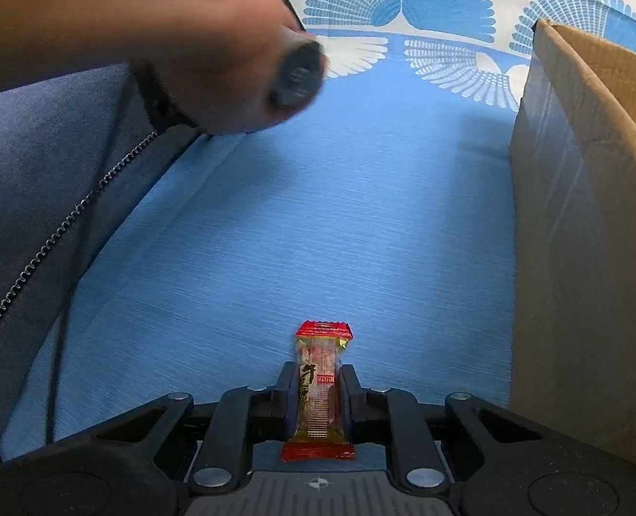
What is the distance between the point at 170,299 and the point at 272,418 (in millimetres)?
145

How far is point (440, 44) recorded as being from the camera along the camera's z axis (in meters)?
0.425

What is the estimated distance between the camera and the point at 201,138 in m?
0.351

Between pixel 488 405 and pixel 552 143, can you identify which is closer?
pixel 488 405

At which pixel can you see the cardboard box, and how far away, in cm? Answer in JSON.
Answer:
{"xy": [603, 263], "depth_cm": 9.3}

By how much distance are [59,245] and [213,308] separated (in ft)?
0.425

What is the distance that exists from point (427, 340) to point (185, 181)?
0.236 m

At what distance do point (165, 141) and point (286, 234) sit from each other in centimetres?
17.4

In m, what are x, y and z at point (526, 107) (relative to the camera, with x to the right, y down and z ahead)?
(0.165, -0.124, 0.234)

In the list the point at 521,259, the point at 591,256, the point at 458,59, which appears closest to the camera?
the point at 591,256

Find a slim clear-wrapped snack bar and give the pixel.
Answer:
(321,389)

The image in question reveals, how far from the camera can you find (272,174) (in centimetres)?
28.3

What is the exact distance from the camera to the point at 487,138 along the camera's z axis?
0.303 meters

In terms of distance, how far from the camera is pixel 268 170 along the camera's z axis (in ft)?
0.942

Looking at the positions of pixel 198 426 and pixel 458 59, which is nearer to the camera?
pixel 198 426

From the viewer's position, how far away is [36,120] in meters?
0.176

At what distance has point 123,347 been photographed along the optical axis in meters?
0.186

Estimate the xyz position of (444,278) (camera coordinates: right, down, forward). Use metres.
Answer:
(0.075, 0.011, 0.203)

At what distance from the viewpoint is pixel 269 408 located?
91 millimetres
